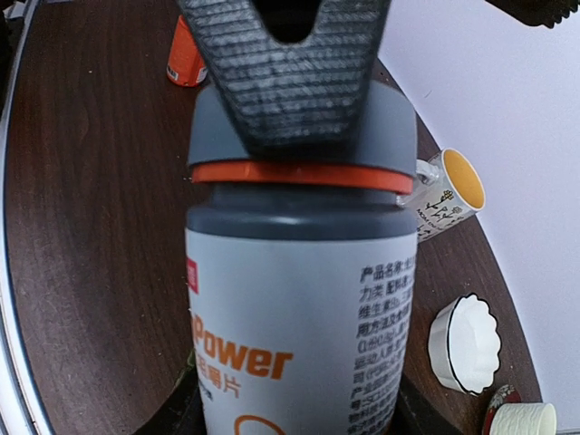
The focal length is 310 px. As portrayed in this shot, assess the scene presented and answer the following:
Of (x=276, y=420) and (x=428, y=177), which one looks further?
(x=428, y=177)

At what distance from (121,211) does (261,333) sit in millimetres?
259

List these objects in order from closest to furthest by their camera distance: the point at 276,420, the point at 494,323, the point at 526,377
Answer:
the point at 276,420
the point at 494,323
the point at 526,377

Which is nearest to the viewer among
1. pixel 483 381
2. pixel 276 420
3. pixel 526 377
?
pixel 276 420

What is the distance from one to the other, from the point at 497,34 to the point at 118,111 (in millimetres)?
659

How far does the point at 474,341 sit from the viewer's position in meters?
0.38

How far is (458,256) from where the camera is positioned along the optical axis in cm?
45.7

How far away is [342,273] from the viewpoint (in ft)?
0.16

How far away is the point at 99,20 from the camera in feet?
1.09

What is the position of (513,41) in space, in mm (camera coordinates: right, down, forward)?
(420, -334, 419)

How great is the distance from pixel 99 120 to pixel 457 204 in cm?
40.7

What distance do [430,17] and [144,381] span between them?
79.4 cm

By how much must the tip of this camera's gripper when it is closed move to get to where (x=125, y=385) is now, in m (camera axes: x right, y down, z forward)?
(-0.137, 0.082, 0.103)

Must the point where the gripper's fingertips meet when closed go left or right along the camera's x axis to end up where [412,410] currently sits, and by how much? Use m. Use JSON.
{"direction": "right", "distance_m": 0.028}

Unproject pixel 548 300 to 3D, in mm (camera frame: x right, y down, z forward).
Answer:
(506, 169, 450)

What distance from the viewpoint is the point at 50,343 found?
179 mm

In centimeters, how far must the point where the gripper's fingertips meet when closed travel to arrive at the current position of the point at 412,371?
30.3

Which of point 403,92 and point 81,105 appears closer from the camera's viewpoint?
point 81,105

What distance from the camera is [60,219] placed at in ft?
0.73

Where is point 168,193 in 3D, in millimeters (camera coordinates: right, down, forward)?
(-124, -21, 285)

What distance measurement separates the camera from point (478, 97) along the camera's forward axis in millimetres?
514

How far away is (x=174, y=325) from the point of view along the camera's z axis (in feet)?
0.78

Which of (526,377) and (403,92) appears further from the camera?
(403,92)

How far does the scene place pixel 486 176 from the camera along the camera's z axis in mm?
536

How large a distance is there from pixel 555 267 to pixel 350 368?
2.066 feet

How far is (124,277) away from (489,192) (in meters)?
0.63

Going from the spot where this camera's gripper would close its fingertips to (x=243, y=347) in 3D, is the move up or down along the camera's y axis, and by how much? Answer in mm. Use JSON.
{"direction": "up", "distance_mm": 31}
